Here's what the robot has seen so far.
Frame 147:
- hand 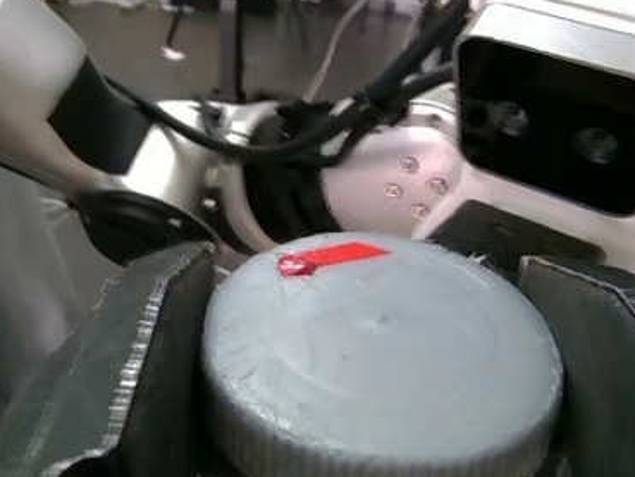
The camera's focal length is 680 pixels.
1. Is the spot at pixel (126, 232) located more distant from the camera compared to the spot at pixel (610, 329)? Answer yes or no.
yes
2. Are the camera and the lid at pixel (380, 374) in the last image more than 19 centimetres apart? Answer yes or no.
no
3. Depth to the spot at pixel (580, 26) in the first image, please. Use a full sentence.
In camera coordinates, the spot at pixel (580, 26) in the first image has a depth of 11.5 centimetres.
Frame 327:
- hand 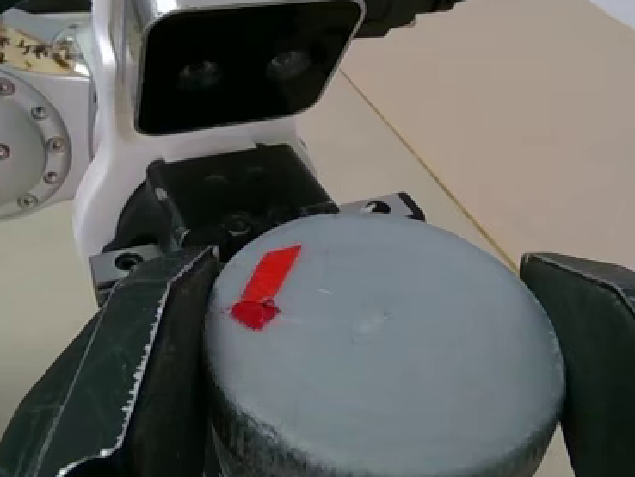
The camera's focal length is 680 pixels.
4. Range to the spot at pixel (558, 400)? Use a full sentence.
The distance from the camera to the spot at pixel (558, 400) comes out to 8.2 centimetres.
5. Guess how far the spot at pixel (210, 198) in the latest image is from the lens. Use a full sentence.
The distance between the lens and the spot at pixel (210, 198) in the latest image is 14.7 centimetres.
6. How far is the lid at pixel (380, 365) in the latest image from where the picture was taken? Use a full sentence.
Seen from the camera, the lid at pixel (380, 365) in the latest image lies at a depth of 8.2 centimetres.
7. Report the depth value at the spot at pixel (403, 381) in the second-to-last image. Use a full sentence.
The distance from the camera to the spot at pixel (403, 381) in the second-to-last image is 7.8 centimetres.
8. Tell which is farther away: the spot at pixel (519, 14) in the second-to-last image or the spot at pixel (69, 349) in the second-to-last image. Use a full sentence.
Out of the spot at pixel (519, 14) in the second-to-last image and the spot at pixel (69, 349) in the second-to-last image, the one further from the camera is the spot at pixel (519, 14) in the second-to-last image.
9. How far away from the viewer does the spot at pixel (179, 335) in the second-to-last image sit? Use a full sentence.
The depth of the spot at pixel (179, 335) in the second-to-last image is 7.6 centimetres.
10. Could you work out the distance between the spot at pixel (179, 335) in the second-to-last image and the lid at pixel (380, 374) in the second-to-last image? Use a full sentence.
The spot at pixel (179, 335) in the second-to-last image and the lid at pixel (380, 374) in the second-to-last image are 2.3 centimetres apart.
